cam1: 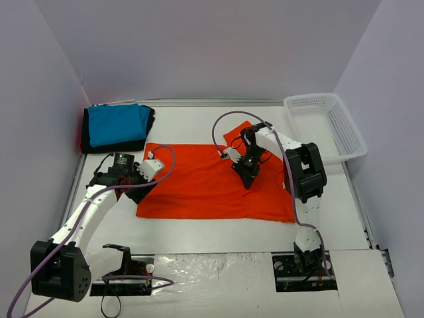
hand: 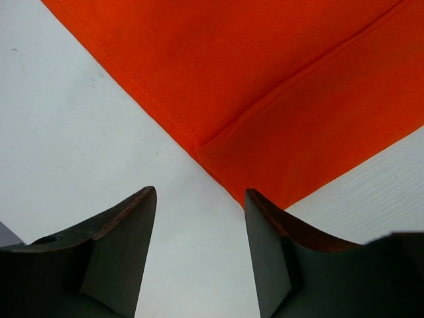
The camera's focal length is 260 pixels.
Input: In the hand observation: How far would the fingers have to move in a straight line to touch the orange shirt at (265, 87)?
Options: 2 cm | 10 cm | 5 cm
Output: 10 cm
